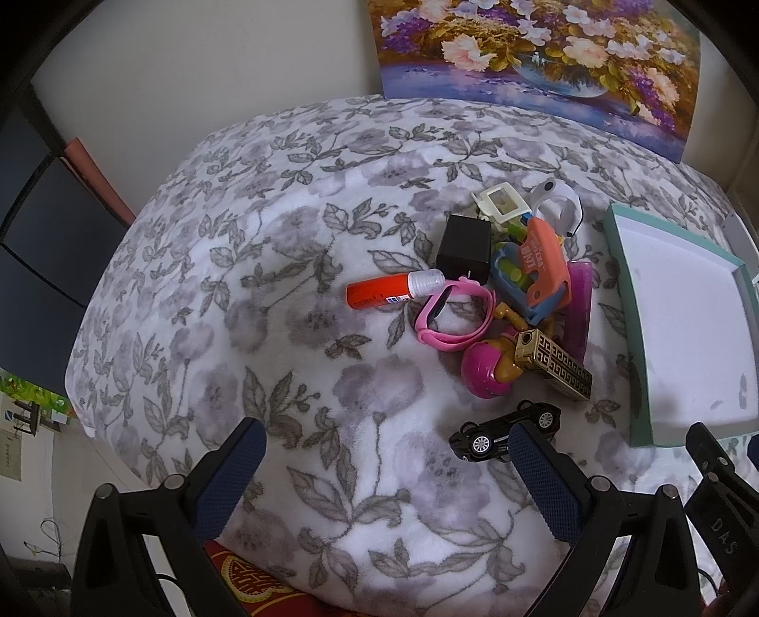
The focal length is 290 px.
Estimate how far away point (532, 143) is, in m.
0.28
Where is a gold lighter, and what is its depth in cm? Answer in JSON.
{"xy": [536, 352], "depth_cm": 14.7}
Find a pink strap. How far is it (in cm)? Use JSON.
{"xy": [441, 341], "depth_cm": 20.1}
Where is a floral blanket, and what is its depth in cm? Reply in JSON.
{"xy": [217, 315], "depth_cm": 26.2}
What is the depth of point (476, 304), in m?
0.22
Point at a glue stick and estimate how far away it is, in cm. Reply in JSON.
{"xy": [396, 288], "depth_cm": 20.6}
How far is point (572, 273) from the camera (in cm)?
16.3
